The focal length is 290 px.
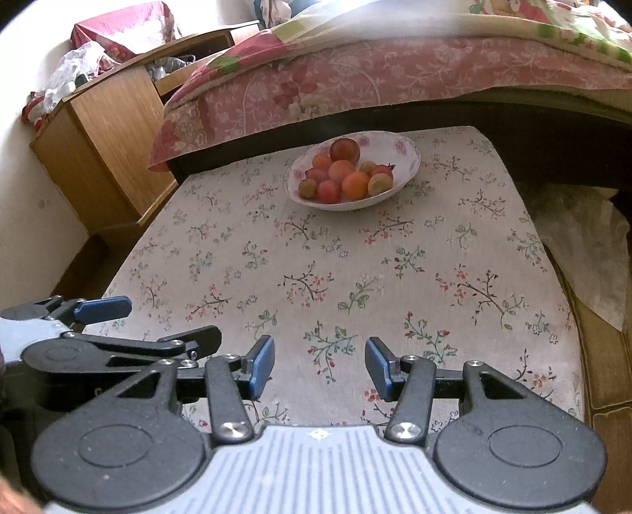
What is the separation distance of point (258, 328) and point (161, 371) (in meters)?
0.202

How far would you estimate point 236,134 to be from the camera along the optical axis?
1.640 feet

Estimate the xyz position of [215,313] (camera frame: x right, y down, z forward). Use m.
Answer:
(-0.113, 0.043, 0.306)

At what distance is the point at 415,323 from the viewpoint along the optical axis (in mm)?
234

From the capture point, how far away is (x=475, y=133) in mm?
380

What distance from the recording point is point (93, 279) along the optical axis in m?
1.009

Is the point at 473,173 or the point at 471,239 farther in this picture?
the point at 473,173

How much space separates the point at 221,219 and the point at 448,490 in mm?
442

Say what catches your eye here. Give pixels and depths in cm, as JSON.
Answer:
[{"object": "orange", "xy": [356, 185], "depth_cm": 32.6}]

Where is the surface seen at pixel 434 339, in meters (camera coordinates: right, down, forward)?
(0.092, 0.052, 0.219)

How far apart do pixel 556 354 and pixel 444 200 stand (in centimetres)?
21.0

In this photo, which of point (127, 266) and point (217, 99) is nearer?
point (127, 266)

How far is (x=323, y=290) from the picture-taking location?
11.25 inches

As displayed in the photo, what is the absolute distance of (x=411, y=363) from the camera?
0.318 feet

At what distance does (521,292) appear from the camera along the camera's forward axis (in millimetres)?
213

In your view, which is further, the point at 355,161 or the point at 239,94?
the point at 239,94

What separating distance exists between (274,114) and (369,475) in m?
0.534

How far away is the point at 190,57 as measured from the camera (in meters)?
1.004
